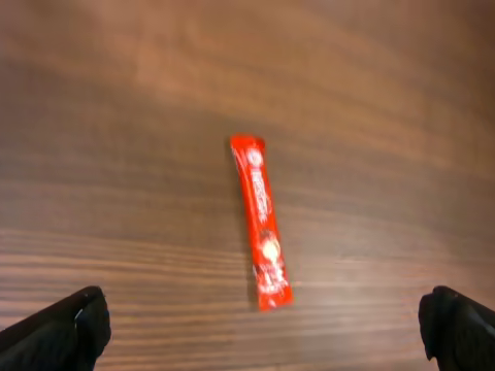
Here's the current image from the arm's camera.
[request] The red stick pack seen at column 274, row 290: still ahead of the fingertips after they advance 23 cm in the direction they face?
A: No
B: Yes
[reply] A
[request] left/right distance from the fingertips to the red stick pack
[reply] Right 0.5 cm.
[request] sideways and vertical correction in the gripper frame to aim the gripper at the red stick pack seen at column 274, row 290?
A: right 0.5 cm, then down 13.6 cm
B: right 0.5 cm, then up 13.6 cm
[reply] A
